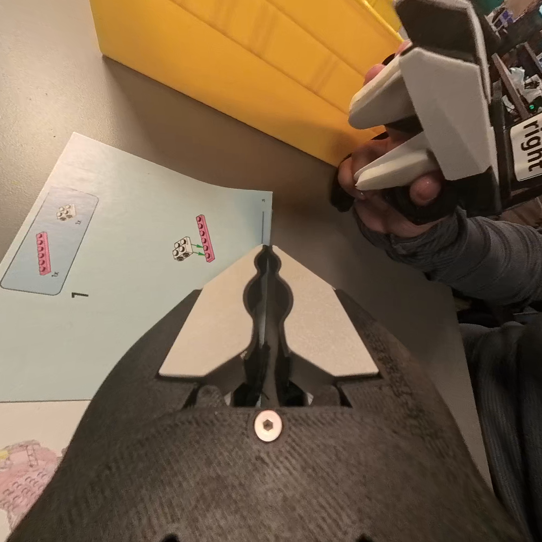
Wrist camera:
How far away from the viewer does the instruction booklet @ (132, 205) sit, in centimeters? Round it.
13cm

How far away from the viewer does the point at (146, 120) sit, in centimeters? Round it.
15cm

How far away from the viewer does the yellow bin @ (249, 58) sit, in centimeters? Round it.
15cm

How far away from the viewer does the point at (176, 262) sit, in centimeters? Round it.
13cm

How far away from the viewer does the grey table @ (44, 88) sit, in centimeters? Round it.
13cm

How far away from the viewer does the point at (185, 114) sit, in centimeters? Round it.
17cm

